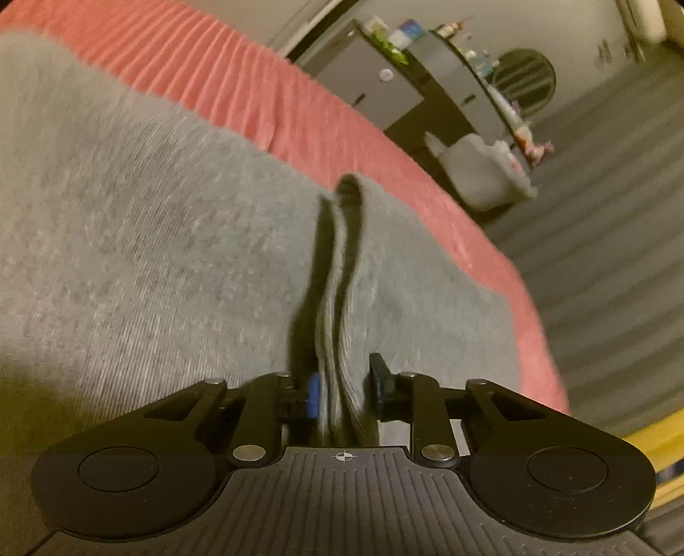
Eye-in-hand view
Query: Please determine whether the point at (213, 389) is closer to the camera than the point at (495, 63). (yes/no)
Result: yes
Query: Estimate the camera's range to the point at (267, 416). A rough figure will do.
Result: 74 mm
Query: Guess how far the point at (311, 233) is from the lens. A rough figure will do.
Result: 161 mm
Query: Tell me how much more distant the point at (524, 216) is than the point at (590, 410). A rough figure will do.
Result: 455 mm
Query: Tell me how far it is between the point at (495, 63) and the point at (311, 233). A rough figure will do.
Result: 1753 mm
